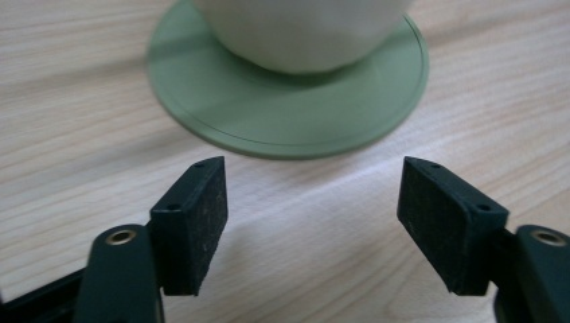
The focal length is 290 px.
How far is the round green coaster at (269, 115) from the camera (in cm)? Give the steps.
Actual span ≈ 14.2 cm
Opposite edges: (150, 72), (420, 94)
Span in pixels = √((420 − 150)² + (94 − 72)²) = 271 px
Distance = focal length × actual span ÷ span in pixels = 290 × 14.2 ÷ 271 = 15.2 cm
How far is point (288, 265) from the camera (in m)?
0.11
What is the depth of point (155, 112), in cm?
14.5
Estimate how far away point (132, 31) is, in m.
0.18
